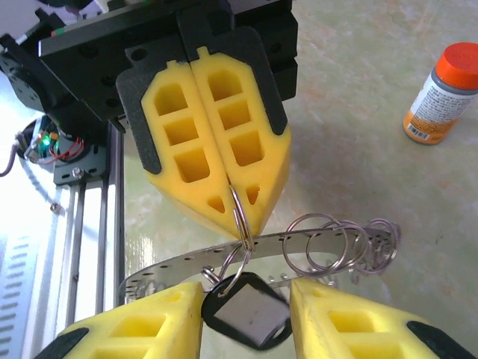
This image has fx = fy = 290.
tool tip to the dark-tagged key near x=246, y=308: 0.4 centimeters
